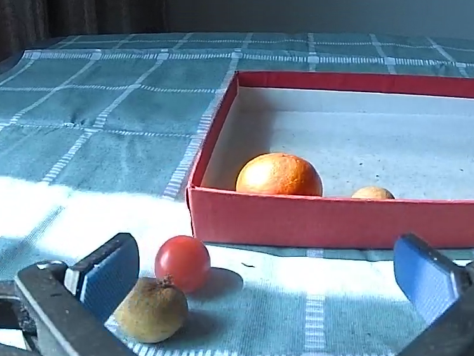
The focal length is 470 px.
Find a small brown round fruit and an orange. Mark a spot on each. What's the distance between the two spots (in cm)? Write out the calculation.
Small brown round fruit: pixel (151, 313), depth ≈ 17.1 cm
Orange: pixel (267, 172), depth ≈ 23.6 cm
Difference across the image ≈ 6.7 cm
Depth difference = 23.6 - 17.1 = 6.5 cm
Distance = sqrt(difference across the image^2 + depth difference^2) = sqrt(6.7^2 + 6.5^2) = 9.3 cm
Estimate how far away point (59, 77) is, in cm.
49.7
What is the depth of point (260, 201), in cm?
22.6
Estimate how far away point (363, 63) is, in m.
0.533
